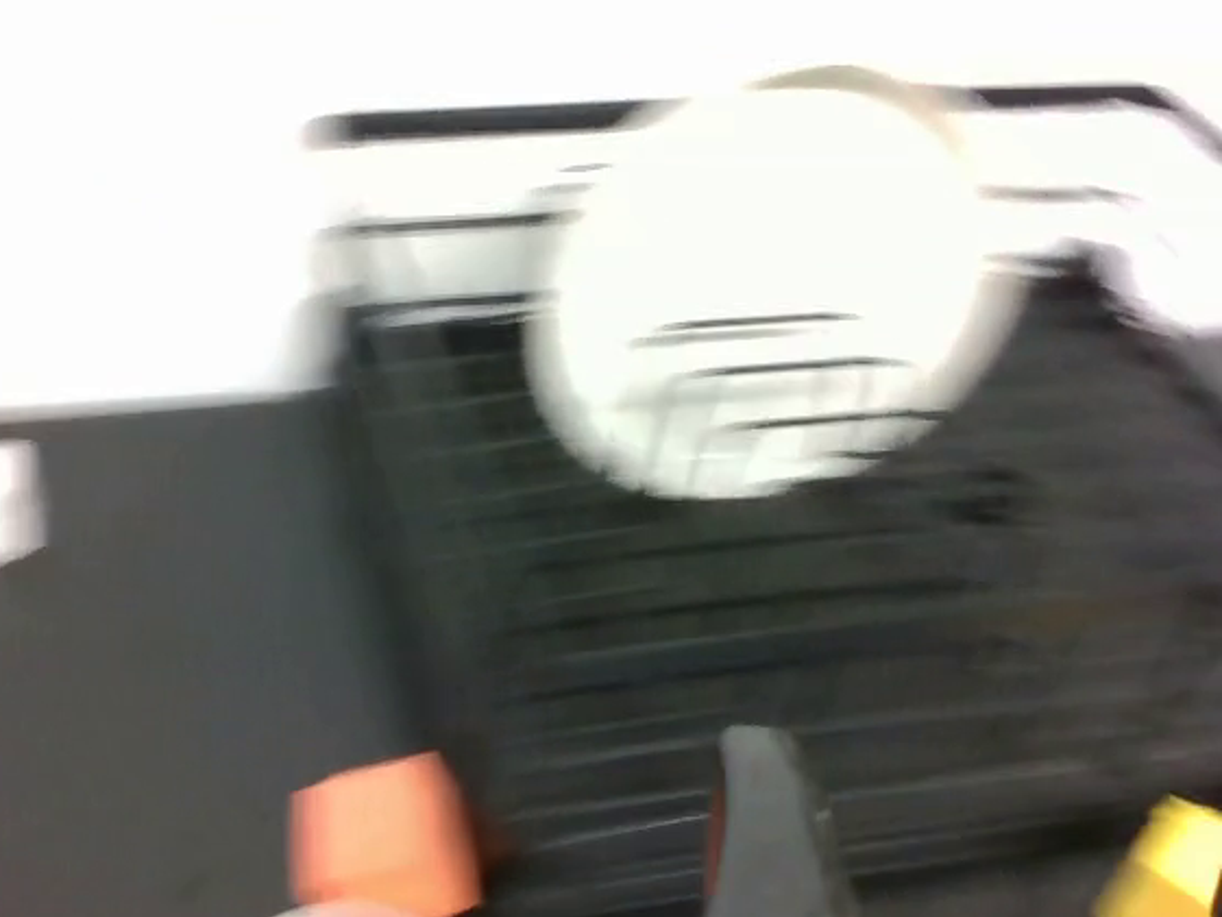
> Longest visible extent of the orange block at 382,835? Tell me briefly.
Roughly 2.5 inches.
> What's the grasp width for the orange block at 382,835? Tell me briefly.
Looks like 1.7 inches.
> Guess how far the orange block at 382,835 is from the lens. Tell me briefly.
About 16.6 inches.
